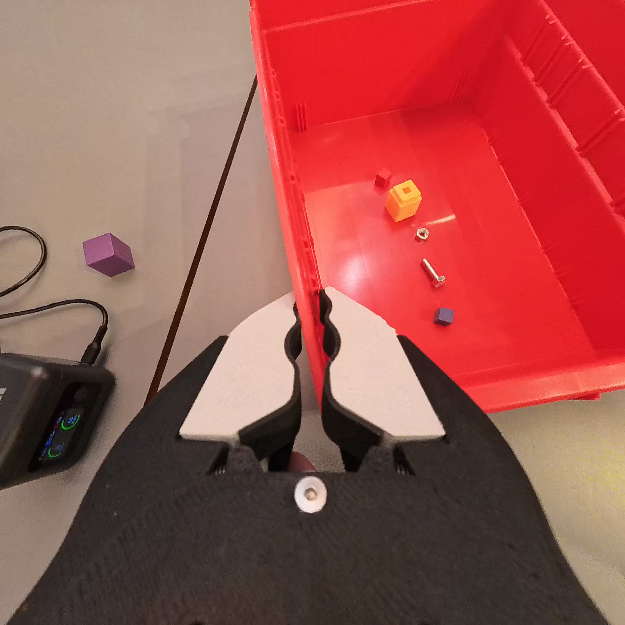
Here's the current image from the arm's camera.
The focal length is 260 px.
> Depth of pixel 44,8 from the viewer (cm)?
About 36.8 cm.
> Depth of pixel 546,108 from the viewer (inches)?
I'd say 7.5 in.
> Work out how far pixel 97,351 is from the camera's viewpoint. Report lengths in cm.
Looks like 21.4 cm.
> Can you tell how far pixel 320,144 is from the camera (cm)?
Its depth is about 25.7 cm.
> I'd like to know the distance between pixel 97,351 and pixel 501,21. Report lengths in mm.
423 mm or so.
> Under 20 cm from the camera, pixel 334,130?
No
